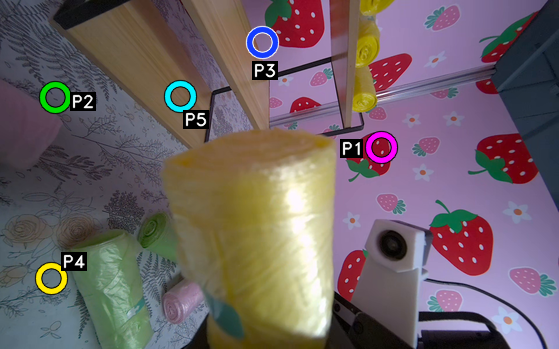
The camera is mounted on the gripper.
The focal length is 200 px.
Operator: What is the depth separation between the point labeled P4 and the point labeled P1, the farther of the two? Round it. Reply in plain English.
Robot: The point labeled P1 is farther from the camera than the point labeled P4 by 56 centimetres.
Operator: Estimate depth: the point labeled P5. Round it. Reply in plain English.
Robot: The point labeled P5 appears at a camera distance of 41 centimetres.
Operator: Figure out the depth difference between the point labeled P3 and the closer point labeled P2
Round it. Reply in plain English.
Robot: The depth gap between the point labeled P2 and the farther point labeled P3 is 38 centimetres.
